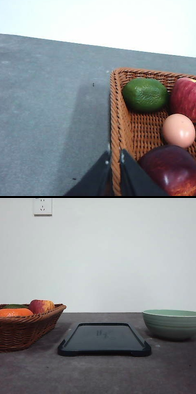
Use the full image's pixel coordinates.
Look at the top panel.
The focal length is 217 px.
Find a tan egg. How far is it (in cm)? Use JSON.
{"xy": [179, 130], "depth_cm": 28.7}
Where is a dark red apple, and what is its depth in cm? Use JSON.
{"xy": [171, 173], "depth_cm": 19.3}
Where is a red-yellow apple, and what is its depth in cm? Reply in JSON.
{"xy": [193, 99], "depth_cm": 33.4}
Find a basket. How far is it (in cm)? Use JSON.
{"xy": [121, 134], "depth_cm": 23.6}
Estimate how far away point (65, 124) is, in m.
0.336
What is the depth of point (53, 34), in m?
0.670
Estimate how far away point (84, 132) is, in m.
0.324
